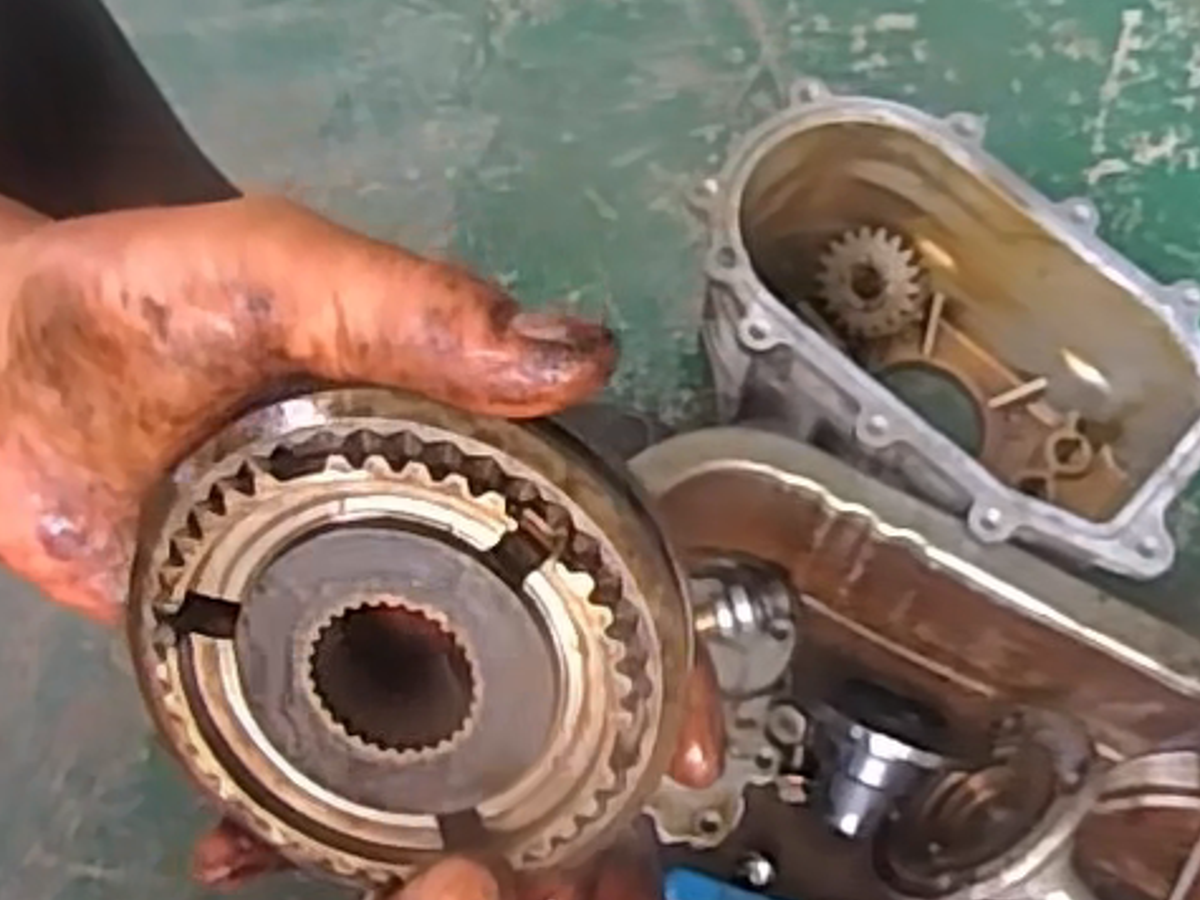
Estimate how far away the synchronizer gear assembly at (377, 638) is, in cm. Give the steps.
Endpoints: (127, 645), (698, 645)
Physical size ≈ 9.6 cm
Size in pixels = 698 - 127 = 571 px
Focal length ≈ 1470 px
Distance from the camera = focal length * physical size / size in pixels = 1470 * 9.6 / 571 = 24.7 cm
